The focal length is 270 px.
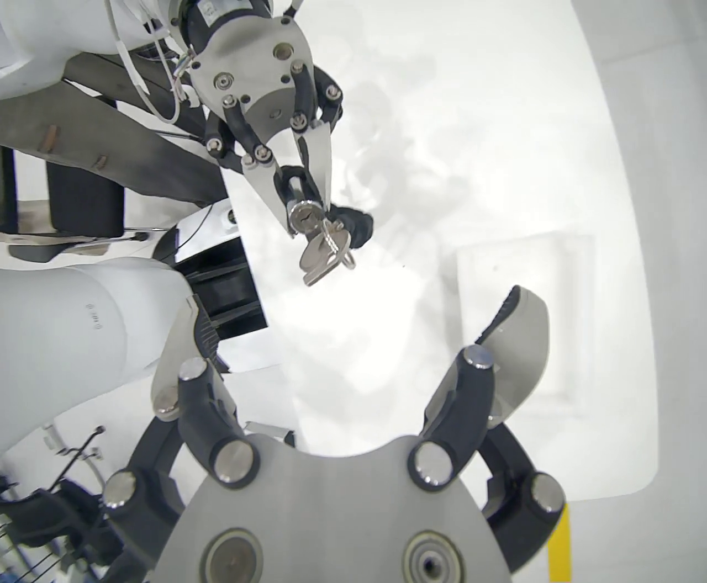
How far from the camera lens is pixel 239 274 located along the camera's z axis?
92.1 centimetres

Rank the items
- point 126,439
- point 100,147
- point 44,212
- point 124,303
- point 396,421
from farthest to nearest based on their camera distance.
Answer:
1. point 126,439
2. point 44,212
3. point 100,147
4. point 396,421
5. point 124,303

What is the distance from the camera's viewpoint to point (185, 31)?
164 mm

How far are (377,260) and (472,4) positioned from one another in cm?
39.2

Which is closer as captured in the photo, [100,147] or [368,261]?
[368,261]

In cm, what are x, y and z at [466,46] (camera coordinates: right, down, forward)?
(18.1, -33.2, 34.3)

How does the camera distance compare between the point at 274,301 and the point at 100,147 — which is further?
the point at 100,147

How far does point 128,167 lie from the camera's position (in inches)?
26.56

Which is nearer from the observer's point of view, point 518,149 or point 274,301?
point 518,149

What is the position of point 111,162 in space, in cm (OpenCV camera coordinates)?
(-57.3, -30.5, 64.2)

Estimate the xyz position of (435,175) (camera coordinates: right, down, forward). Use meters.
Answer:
(0.144, -0.161, 0.388)

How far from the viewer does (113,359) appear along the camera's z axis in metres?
0.393

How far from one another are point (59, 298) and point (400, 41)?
0.606 m

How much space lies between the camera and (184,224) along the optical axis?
874mm

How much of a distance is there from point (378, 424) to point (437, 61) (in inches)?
23.79

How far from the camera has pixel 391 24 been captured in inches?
14.52

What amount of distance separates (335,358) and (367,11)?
574mm

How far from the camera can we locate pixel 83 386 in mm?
362

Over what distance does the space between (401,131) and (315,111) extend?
0.964ft

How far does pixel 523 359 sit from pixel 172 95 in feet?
3.143

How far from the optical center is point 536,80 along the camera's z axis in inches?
12.74

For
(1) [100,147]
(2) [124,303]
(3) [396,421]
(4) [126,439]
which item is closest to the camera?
(2) [124,303]

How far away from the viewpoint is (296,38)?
0.495 feet
